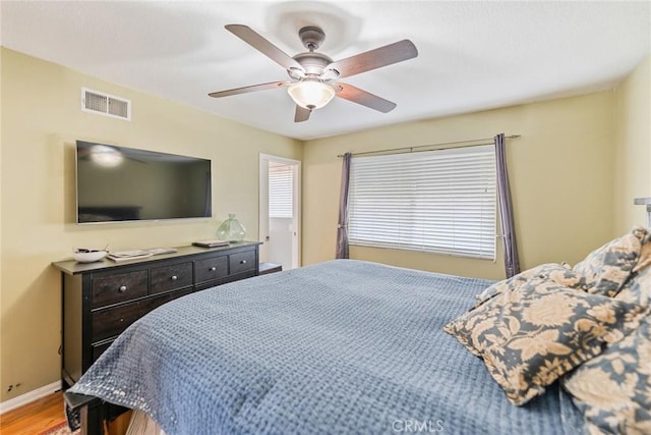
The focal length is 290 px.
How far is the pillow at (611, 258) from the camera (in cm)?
96.8
